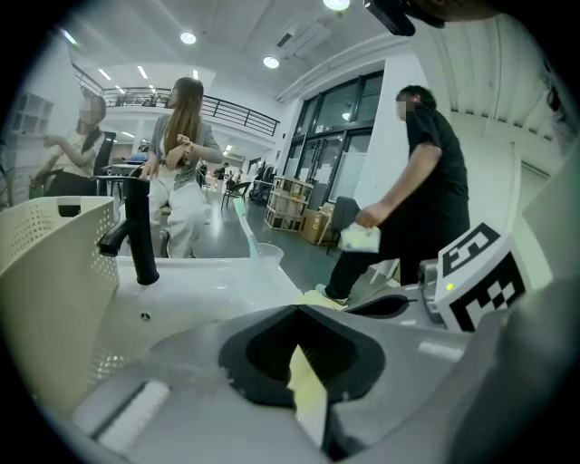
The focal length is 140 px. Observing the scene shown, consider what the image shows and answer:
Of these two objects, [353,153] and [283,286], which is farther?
[353,153]

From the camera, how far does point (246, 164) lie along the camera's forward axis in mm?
5297

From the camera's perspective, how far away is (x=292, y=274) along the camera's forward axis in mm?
1271

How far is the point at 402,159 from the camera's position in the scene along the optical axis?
1.59 meters

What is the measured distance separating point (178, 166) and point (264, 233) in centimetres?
152.5

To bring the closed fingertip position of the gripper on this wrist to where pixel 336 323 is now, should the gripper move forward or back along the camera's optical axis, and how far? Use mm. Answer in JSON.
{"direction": "back", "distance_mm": 36}

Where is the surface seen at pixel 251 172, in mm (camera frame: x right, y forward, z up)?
(-1767, 5150, 2658)

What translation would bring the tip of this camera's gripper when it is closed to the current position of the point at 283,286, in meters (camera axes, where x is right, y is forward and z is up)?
(-0.034, 0.184, -0.057)

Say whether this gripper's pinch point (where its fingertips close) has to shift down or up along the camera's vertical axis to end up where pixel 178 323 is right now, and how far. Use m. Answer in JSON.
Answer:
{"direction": "down", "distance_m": 0.085}

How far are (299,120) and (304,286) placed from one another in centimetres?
542.6

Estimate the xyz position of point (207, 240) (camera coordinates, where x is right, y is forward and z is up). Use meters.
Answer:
(-0.993, 1.415, -0.036)

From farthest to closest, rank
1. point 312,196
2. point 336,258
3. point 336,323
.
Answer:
point 312,196
point 336,258
point 336,323

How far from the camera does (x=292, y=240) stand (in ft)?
6.73

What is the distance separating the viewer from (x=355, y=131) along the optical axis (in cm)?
245.9

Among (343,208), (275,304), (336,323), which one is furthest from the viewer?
(343,208)

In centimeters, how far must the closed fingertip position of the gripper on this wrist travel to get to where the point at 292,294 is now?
18.1

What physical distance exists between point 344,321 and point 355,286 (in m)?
1.49

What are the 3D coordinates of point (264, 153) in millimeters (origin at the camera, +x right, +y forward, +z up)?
(-1293, 5190, 3558)

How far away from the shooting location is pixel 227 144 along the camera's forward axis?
471.3 centimetres

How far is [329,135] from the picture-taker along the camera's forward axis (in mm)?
3039

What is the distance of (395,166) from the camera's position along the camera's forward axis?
169.8 centimetres

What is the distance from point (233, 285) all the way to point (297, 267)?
1183 mm

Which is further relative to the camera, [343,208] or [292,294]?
[343,208]

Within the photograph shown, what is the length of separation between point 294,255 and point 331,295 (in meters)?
0.78

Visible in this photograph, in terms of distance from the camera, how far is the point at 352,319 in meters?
0.08

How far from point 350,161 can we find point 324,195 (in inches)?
38.38

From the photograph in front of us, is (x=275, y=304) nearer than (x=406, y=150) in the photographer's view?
Yes
